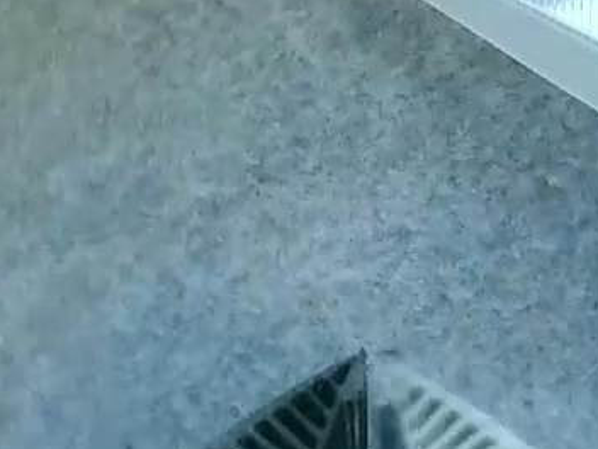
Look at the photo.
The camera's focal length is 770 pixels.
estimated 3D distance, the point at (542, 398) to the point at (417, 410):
3.7 inches
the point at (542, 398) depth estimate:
7.3 inches
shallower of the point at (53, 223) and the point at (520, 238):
the point at (520, 238)
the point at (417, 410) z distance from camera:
4.1 inches
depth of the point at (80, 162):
11.7 inches
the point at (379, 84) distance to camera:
9.7 inches
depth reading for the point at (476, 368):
7.7 inches
